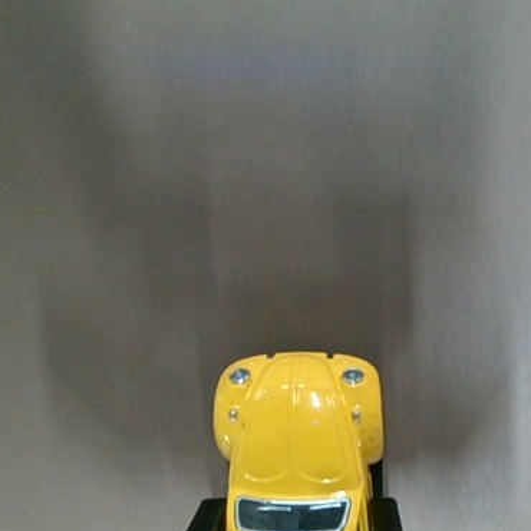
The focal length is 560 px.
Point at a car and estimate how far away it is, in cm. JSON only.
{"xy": [296, 510], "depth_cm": 13.6}
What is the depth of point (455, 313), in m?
0.160
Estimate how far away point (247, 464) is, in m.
0.141
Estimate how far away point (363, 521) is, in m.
0.139
